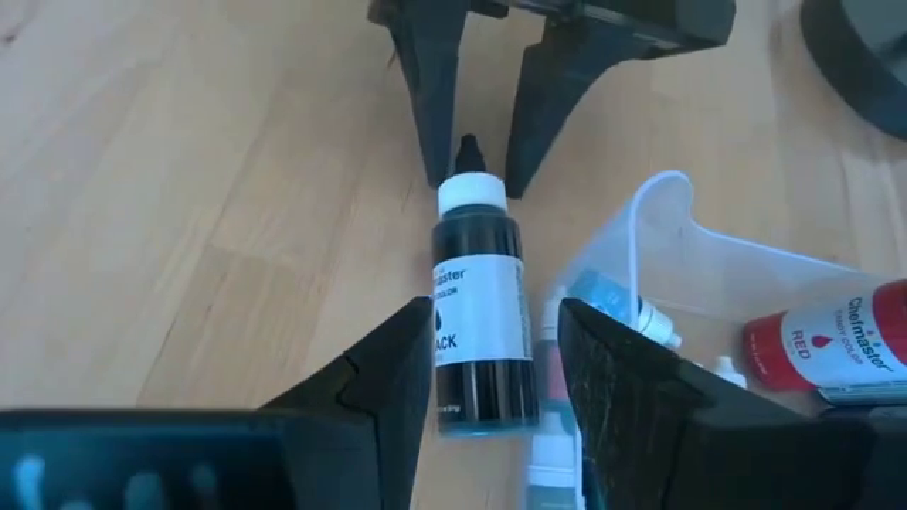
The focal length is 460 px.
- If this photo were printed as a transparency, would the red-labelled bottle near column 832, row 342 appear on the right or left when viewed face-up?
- Right
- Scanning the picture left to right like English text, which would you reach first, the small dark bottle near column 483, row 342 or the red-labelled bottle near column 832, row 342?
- The small dark bottle
